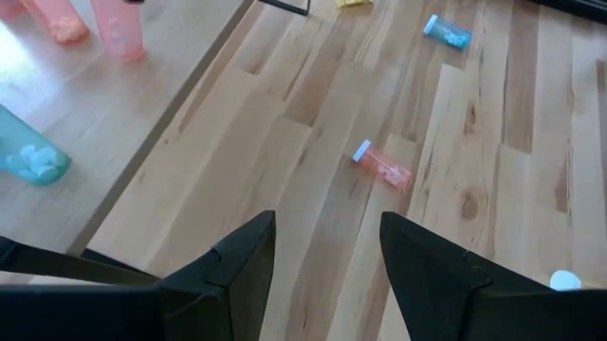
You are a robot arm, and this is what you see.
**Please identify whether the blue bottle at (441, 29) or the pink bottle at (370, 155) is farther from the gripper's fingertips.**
the blue bottle

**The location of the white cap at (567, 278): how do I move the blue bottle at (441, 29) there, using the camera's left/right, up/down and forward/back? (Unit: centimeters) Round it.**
right: 6 centimetres, then down: 31 centimetres, then back: 13 centimetres

